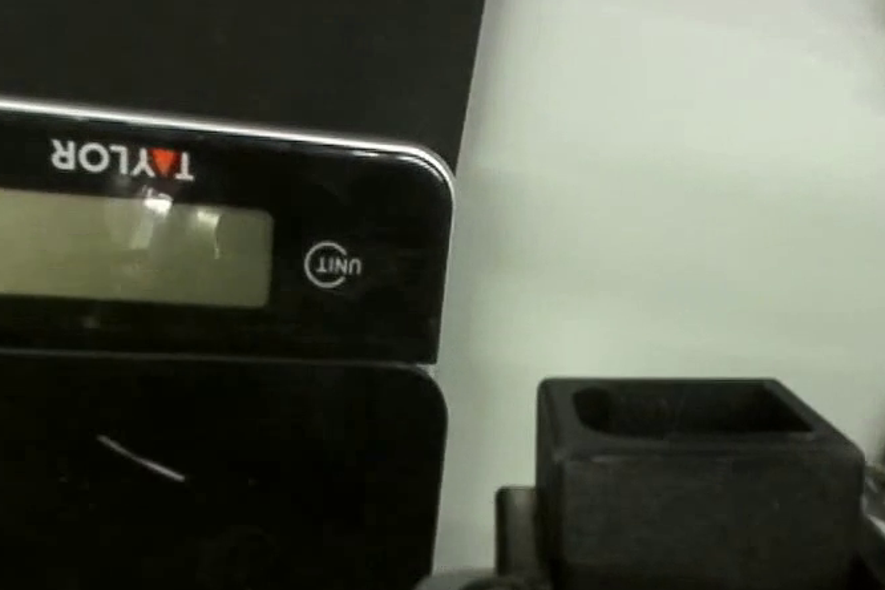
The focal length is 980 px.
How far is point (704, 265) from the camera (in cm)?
28.4
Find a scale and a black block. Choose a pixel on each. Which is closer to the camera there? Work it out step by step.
Scale: at (76, 409), depth ~ 21.0 cm
Black block: at (696, 479), depth ~ 13.4 cm
Depths: 13.4 < 21.0
Closer: black block
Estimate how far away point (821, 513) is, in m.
0.137
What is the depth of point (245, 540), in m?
0.224
